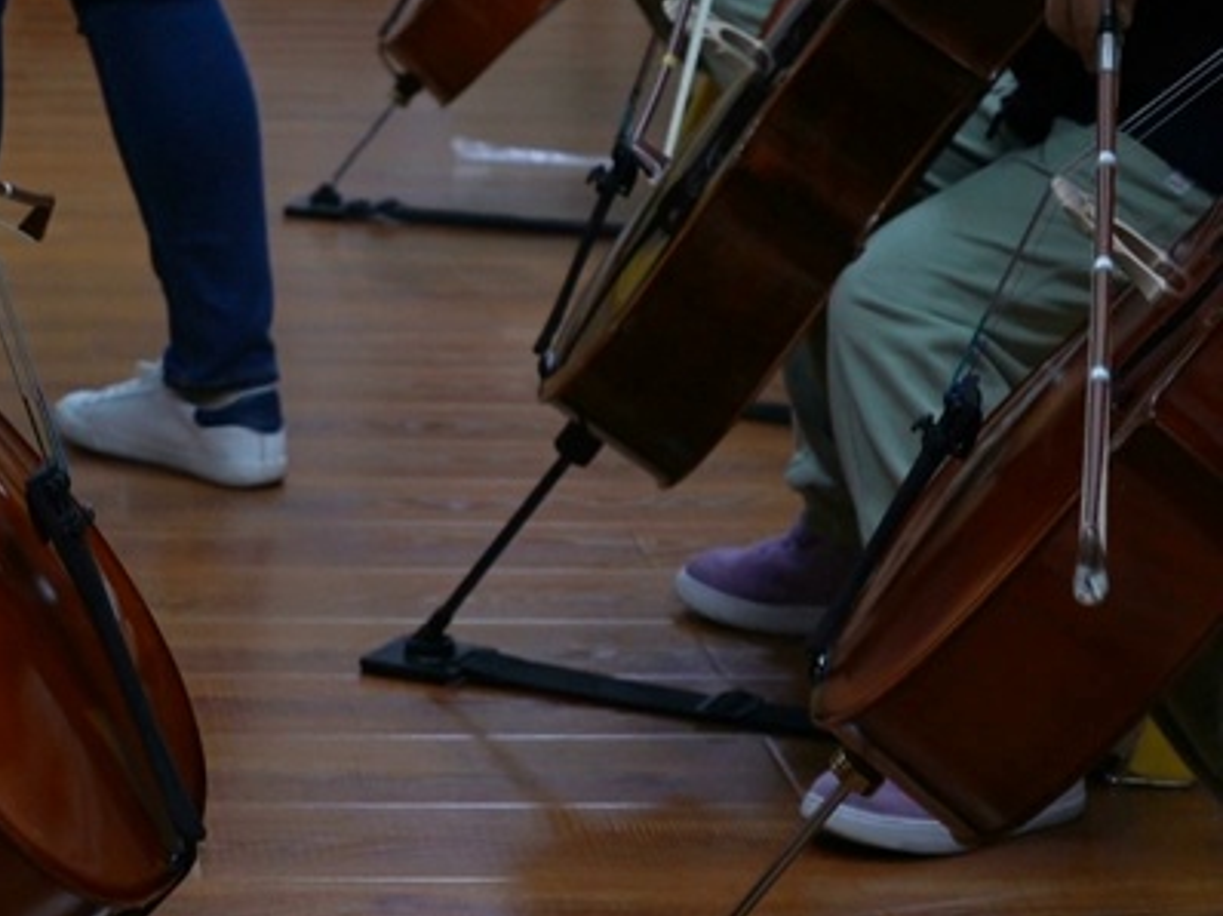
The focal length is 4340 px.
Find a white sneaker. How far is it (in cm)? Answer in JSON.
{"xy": [182, 428], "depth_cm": 491.7}
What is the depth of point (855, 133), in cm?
388.5
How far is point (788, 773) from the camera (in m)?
4.196
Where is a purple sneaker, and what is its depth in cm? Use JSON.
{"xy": [914, 822], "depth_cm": 402.0}
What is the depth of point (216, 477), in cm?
489.0
